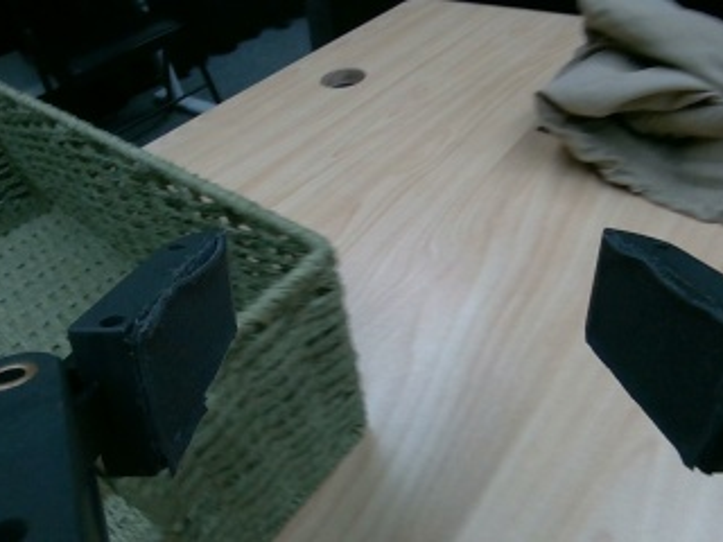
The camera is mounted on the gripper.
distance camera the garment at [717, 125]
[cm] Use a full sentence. Relative to the camera, the garment at [717, 125] sits at a depth of 30.8cm.
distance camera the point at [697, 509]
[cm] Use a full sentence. Relative to the camera, the point at [697, 509] sits at a depth of 19.5cm.
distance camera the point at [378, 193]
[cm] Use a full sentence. Relative to the camera, the point at [378, 193] sits at a depth of 37.6cm.
